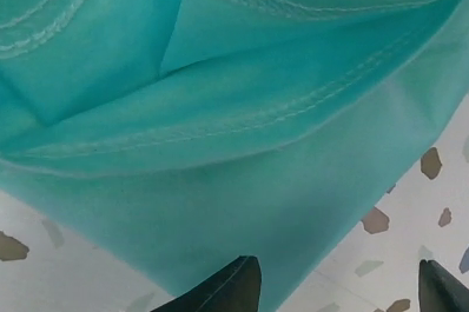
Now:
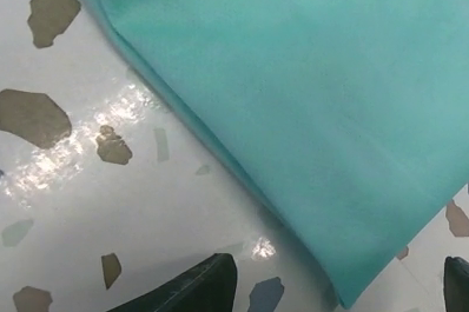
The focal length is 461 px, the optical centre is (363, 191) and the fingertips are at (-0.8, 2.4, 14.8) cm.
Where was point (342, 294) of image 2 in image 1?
[262, 311]
